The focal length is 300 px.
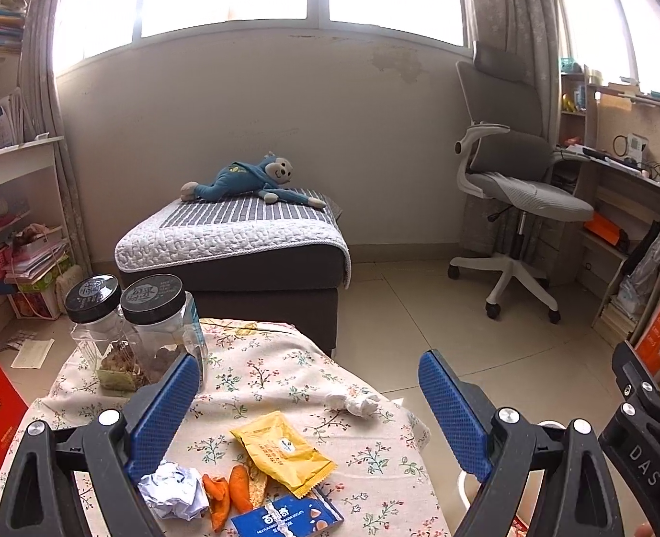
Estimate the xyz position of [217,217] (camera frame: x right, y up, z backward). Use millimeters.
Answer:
(-286, 133, -713)

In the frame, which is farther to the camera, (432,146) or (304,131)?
(432,146)

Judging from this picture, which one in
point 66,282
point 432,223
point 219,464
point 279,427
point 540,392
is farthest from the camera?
point 432,223

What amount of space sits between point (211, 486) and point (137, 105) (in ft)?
4.294

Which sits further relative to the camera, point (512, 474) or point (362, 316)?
point (362, 316)

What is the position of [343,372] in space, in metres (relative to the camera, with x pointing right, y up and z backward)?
(0.024, -0.174, -0.474)

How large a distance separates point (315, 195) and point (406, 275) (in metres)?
0.583

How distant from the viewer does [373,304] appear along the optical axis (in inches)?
42.90

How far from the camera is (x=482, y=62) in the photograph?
95.6cm

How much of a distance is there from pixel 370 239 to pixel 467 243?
518 mm

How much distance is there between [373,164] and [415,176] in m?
0.212

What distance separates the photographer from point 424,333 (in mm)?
936

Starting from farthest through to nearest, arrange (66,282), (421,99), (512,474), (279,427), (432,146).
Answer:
(432,146) > (421,99) > (66,282) > (279,427) > (512,474)

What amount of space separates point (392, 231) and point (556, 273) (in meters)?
0.930

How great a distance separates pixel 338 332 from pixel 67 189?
1.320 metres

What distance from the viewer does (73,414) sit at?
0.919ft

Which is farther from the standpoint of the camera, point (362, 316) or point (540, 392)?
point (362, 316)

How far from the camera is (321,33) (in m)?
0.922

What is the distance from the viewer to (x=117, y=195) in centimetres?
103.5

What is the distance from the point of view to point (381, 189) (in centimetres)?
127.1

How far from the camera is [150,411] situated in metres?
0.072

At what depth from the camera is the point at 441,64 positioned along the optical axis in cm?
104.1

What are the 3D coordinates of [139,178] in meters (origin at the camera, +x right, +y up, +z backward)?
(-0.805, 0.393, -1.032)
